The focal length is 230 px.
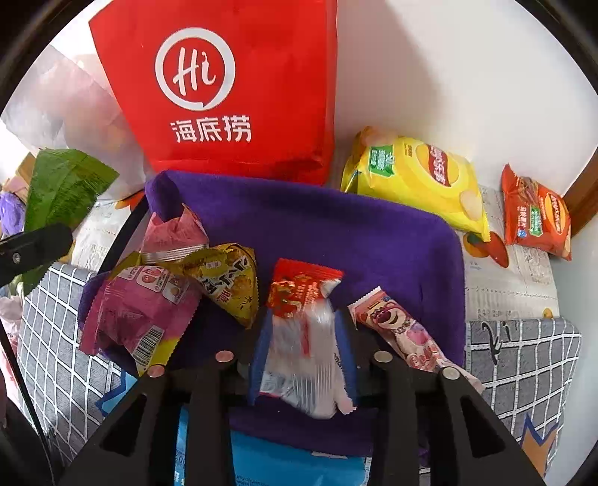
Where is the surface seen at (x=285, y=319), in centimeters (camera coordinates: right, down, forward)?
(-1.3, 4.6, 15.9)

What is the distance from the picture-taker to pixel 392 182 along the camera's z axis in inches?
8.25

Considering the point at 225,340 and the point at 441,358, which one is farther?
the point at 225,340

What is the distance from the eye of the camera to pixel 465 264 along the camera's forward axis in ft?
0.682

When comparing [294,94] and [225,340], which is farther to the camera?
[225,340]

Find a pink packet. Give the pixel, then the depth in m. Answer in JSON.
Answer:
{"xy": [134, 310], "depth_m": 0.124}

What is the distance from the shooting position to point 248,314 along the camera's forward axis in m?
0.165

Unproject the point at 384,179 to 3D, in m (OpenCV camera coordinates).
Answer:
(0.079, -0.074, 0.210)

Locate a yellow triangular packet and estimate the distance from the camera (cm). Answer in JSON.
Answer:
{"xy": [231, 280], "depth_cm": 14.3}

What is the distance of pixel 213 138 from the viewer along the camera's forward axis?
0.193m

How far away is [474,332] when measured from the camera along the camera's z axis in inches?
6.44

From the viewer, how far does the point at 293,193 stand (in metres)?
0.217

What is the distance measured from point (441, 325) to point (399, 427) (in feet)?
0.460

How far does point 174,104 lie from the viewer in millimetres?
159

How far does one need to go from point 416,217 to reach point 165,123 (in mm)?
270

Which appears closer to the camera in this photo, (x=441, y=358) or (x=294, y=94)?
(x=441, y=358)

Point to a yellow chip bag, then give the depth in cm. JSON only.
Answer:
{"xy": [415, 180], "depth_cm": 21.0}

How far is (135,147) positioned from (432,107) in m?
0.391

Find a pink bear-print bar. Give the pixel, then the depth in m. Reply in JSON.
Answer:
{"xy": [403, 328], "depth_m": 0.146}

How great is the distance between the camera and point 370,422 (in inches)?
5.36

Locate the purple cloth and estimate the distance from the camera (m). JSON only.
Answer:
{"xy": [336, 231], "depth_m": 0.219}

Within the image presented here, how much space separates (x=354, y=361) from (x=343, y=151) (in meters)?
0.264

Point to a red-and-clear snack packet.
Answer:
(302, 322)
